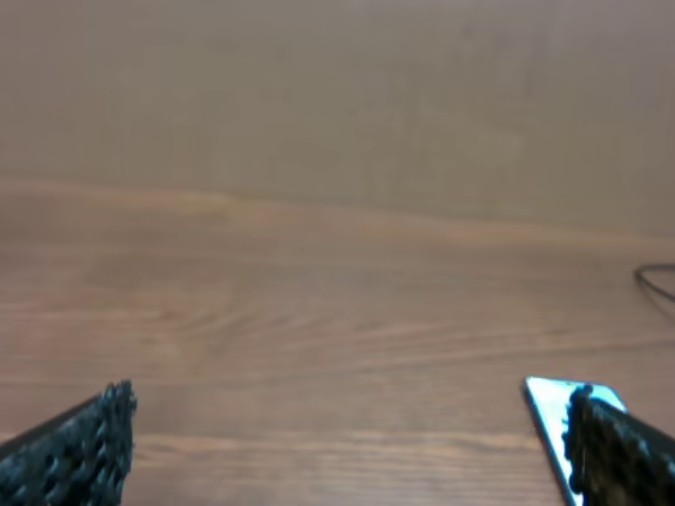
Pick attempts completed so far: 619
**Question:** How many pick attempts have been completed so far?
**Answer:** So far, 619 pick attempts have been completed.

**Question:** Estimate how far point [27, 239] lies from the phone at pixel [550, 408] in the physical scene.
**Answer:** Around 49.9 cm.

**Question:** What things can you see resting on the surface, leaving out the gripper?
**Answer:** A flat, shiny pale-blue object and a dark cord

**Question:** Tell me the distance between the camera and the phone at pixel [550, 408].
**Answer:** Estimated at 33.3 cm.

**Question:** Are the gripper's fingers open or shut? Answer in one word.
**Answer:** Open

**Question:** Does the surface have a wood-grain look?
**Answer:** Yes, it does

